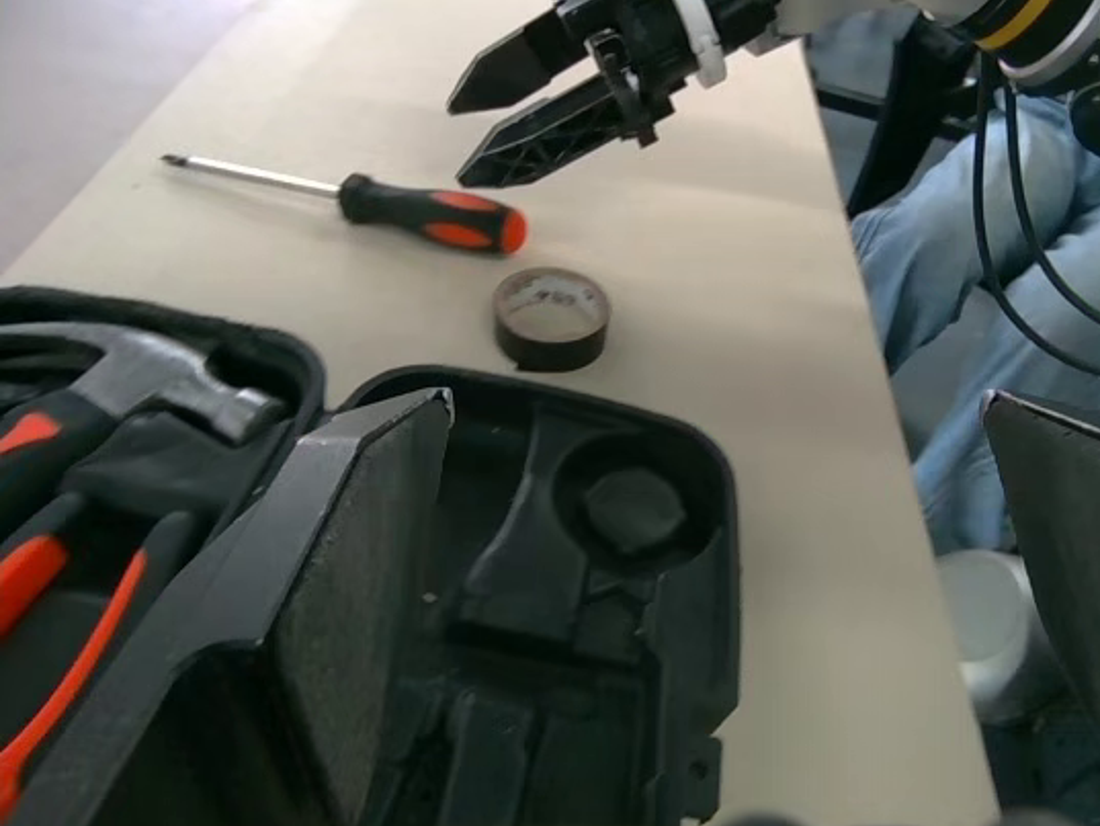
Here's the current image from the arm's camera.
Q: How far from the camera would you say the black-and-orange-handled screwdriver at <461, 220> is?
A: Depth: 38.5 centimeters.
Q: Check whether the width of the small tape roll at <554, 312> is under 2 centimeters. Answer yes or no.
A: no
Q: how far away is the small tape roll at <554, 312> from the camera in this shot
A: Its depth is about 35.6 centimeters.
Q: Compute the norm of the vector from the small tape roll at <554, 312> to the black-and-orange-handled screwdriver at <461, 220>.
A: ~7.3 centimeters
